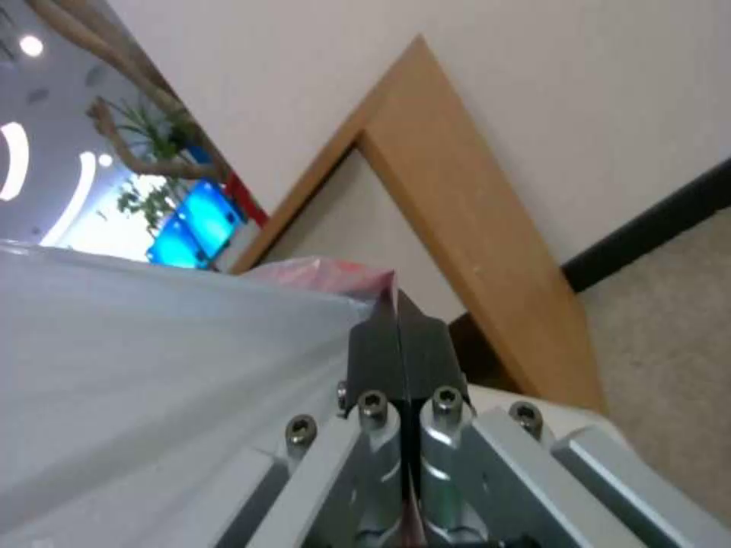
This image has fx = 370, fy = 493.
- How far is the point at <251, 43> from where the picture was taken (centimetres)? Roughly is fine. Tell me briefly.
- 62 cm from the camera.
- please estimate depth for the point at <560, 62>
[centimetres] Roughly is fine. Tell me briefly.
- Roughly 52 cm from the viewpoint.
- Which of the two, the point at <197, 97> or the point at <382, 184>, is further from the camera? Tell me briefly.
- Farther: the point at <197, 97>
